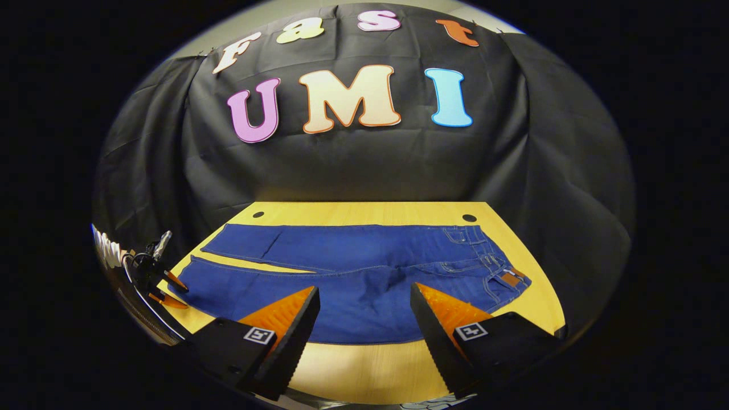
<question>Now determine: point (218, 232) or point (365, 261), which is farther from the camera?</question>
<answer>point (218, 232)</answer>
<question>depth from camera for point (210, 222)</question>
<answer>about 74.8 cm</answer>
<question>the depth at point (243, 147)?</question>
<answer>about 61.9 cm</answer>
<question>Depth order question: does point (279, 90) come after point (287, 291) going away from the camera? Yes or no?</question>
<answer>yes</answer>
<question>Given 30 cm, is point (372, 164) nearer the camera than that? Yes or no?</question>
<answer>no</answer>
